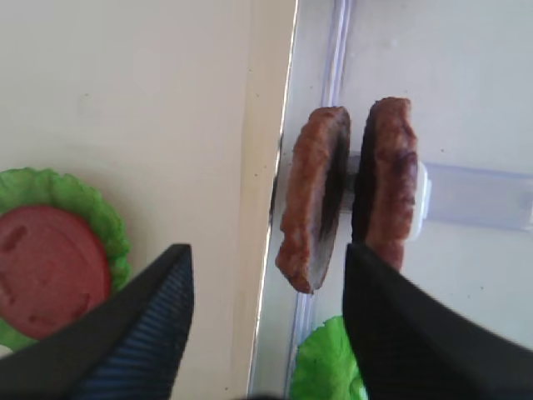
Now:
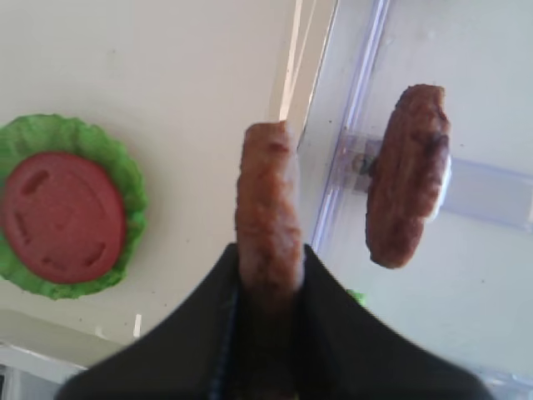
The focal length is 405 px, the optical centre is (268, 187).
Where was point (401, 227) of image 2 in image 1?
[381, 251]
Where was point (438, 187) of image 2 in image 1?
[412, 206]
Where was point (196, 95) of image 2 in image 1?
[168, 131]
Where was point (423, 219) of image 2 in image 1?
[402, 241]
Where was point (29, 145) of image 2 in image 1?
[4, 201]
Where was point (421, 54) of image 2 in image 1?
[389, 64]
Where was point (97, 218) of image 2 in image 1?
[80, 269]
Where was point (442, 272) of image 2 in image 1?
[440, 283]
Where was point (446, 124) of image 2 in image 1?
[413, 139]
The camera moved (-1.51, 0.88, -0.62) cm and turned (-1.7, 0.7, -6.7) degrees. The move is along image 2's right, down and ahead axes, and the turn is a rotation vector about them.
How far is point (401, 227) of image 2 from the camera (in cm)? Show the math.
In image 1: (381, 251)
Lens distortion: small
Without the rotation = (381, 251) rotated by (1.7, -0.7, 6.7) degrees = (368, 251)
Shift in x = 368 - 401 = -33 px
Pixels from centre = 368 - 268 = 100 px
Depth = (focal length * move right - pixels from centre * move ahead) / shift = (405 * (-1.51) - 100 * (-0.62)) / (-33) = (-611.55 - (-62)) / (-33) = -549.55 / (-33) = 16.7 cm
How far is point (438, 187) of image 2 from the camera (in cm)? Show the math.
In image 1: (412, 206)
Lens distortion: small
Without the rotation = (412, 206) rotated by (1.7, -0.7, 6.7) degrees = (404, 210)
Shift in x = 404 - 438 = -34 px
Pixels from centre = 404 - 268 = 136 px
Depth = (focal length * move right - pixels from centre * move ahead) / shift = (405 * (-1.51) - 136 * (-0.62)) / (-34) = (-611.55 - (-84.32)) / (-34) = -527.23 / (-34) = 15.5 cm
